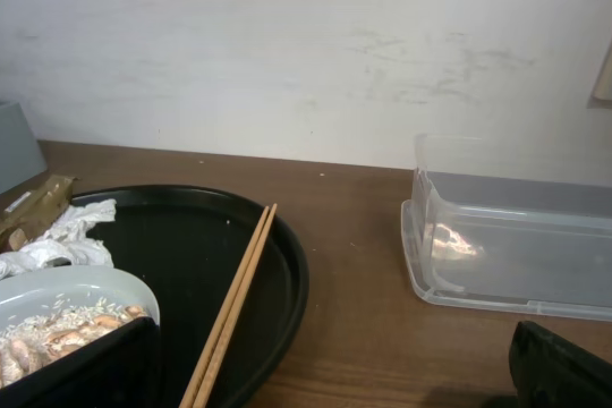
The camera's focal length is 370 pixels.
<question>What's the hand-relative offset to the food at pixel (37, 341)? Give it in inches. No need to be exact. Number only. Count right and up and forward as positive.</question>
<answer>[-9, -5, 5]</answer>
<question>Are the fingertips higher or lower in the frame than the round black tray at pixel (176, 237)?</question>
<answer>lower</answer>
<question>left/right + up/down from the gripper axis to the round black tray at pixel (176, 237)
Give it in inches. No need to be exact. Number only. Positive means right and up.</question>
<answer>[-7, -5]</answer>
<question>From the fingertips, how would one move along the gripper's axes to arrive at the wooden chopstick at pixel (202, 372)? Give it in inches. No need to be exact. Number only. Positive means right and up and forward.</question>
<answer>[-4, -6, 4]</answer>
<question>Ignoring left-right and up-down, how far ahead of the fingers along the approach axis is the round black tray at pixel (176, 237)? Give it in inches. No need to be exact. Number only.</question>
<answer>11</answer>
